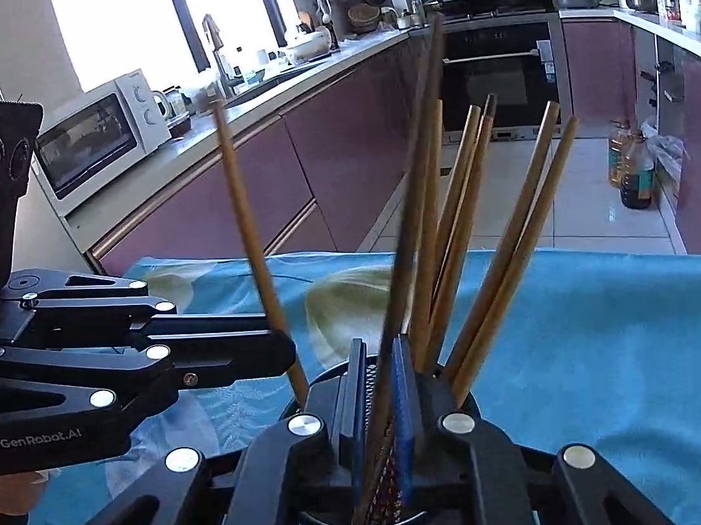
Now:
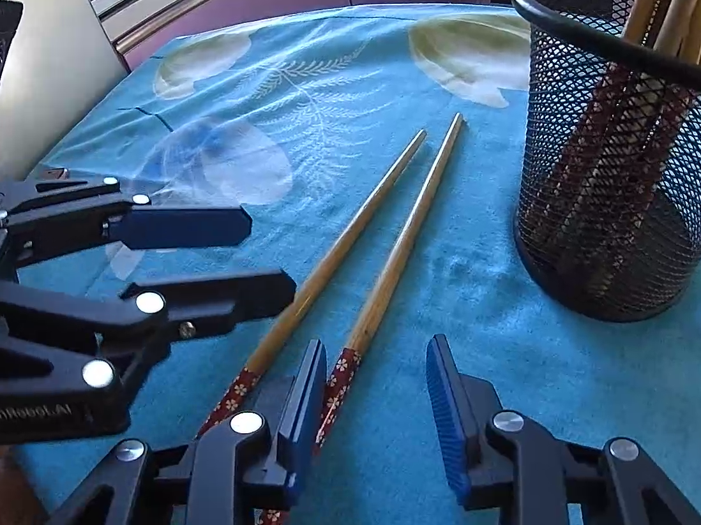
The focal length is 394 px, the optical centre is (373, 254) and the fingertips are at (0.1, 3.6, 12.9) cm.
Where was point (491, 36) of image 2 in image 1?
[368, 298]
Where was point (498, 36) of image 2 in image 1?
[375, 296]
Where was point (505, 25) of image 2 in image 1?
[381, 282]
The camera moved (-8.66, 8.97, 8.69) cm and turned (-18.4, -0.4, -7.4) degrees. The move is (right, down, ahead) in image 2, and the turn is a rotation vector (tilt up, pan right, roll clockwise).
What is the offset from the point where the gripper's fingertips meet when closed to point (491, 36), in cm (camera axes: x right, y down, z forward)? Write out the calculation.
In image 1: (368, 298)
Lens distortion: too large to triangulate
Depth ≈ 25.3 cm
Right of the camera ≈ 8.8 cm
Down from the camera ≈ -16.3 cm
Offset = (right, down, depth) − fingertips = (8.8, -16.3, 25.3) − (0.1, 3.6, 12.9) = (8.7, -19.9, 12.4) cm
Between the fingers? no
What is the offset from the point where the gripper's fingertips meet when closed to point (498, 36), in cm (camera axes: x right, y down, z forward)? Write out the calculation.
In image 1: (375, 296)
Lens distortion: too large to triangulate
Depth ≈ 25.2 cm
Right of the camera ≈ 9.4 cm
Down from the camera ≈ -16.4 cm
Offset = (right, down, depth) − fingertips = (9.4, -16.4, 25.2) − (0.1, 3.6, 12.9) = (9.3, -20.0, 12.3) cm
Between the fingers? no
